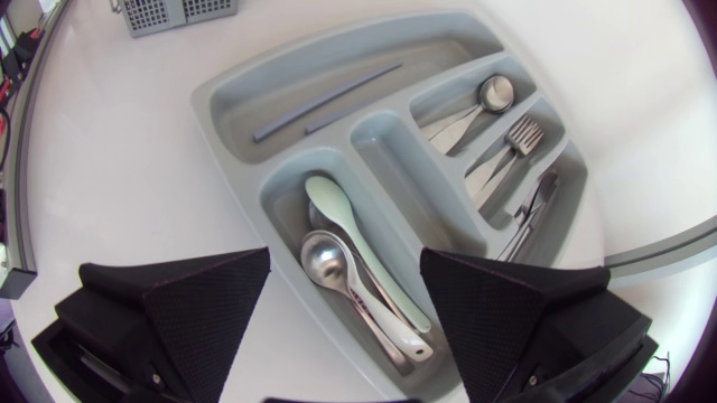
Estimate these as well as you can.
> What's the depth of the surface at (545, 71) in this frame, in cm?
40.0 centimetres
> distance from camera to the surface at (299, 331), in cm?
14.8 centimetres
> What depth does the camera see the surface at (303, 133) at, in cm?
19.1 centimetres
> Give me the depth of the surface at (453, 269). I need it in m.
0.078 metres
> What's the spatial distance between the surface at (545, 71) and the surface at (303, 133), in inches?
22.4 inches
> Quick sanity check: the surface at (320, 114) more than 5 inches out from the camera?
Yes
